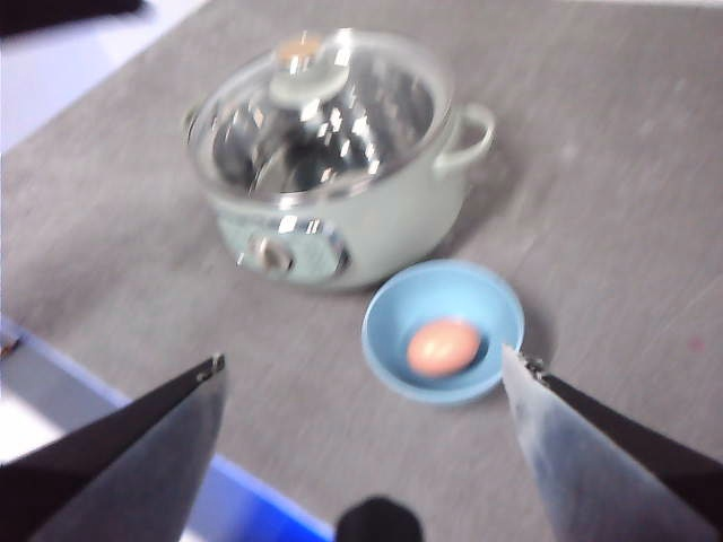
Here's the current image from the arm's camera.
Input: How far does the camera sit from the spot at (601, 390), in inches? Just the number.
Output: 15.2
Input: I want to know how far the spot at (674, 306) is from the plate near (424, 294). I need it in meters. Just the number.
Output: 0.202
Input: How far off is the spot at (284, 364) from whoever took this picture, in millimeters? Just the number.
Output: 453
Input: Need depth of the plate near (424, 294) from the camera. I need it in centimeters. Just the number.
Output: 42.8
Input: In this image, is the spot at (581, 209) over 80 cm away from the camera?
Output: no
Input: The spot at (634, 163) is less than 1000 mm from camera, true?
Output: yes
